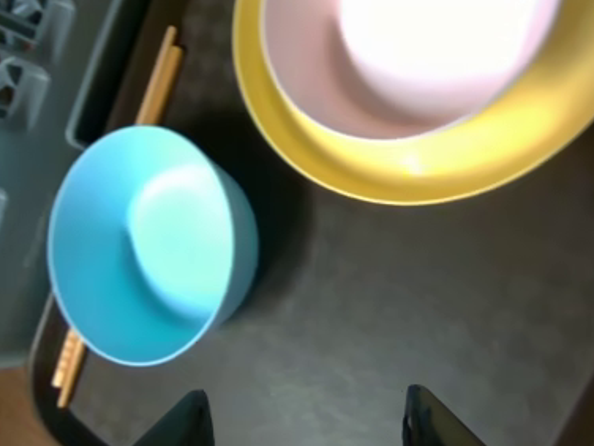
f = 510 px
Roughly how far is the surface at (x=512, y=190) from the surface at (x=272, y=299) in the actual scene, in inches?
around 5.2 inches

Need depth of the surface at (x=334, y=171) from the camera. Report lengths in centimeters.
around 25.0 centimeters

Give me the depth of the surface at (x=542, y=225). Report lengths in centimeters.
around 22.4 centimeters

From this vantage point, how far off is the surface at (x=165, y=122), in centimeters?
around 31.1 centimeters

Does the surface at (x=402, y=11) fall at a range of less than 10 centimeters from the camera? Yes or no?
no

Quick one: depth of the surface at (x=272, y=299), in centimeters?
around 27.6 centimeters

